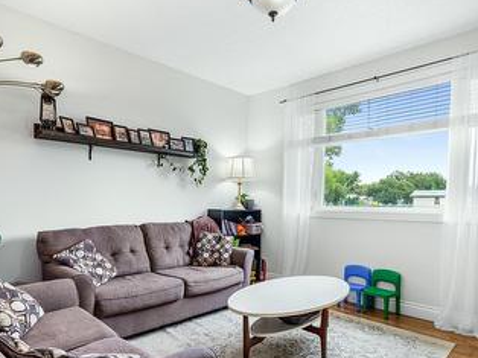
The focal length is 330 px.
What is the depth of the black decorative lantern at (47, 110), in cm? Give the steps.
Opposite edges: (48, 94), (48, 127)
True size ~ 27.9 cm
Size in pixels = 127 - 94 = 33 px
Distance = focal length * true size / size in pixels = 330 * 27.9 / 33 = 279.0 cm
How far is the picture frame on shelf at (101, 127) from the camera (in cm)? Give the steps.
Opposite edges: (86, 122), (113, 128)
True size ~ 27.2 cm
Size in pixels = sqrt((113 - 86)**2 + (128 - 122)**2) = 28 px
Distance = focal length * true size / size in pixels = 330 * 27.2 / 28 = 320.6 cm
